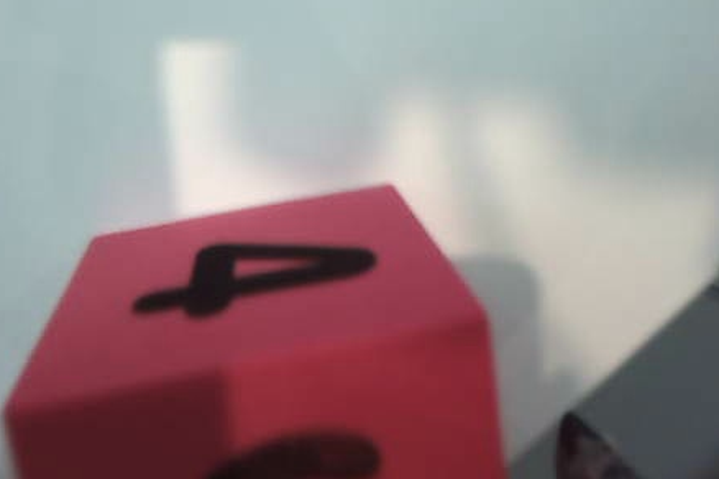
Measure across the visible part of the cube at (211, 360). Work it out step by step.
Actual size: about 5.2 cm
Edges: (30, 360), (493, 360)
Size in pixels = 493 - 30 = 463 px
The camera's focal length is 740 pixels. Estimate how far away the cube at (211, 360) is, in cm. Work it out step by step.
Depth = focal length * actual size / size in pixels = 740 * 5.2 / 463 = 8.3 cm
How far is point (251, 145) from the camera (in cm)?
12.3
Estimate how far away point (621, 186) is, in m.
0.133
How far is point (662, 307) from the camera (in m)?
0.140
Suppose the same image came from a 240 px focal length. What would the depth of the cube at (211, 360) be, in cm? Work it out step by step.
Depth = focal length * actual size / size in pixels = 240 * 5.2 / 463 = 2.7 cm
